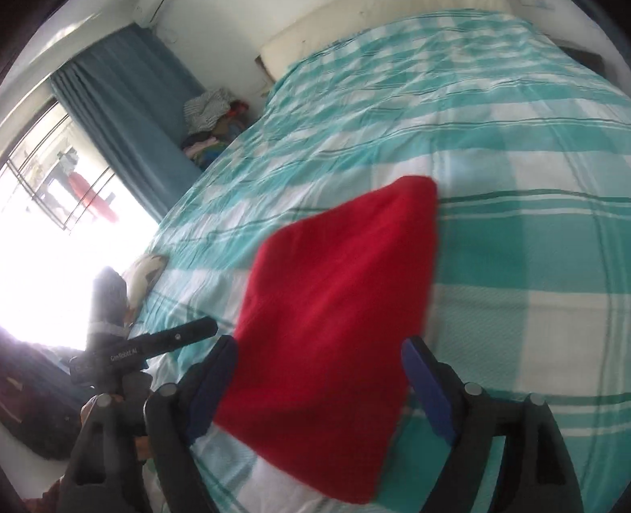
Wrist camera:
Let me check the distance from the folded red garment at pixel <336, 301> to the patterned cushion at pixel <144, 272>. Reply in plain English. It comes to 724 millimetres.
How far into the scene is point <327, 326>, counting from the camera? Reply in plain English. Around 174 millimetres.
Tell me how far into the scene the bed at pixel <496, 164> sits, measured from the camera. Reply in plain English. Approximately 191 millimetres.
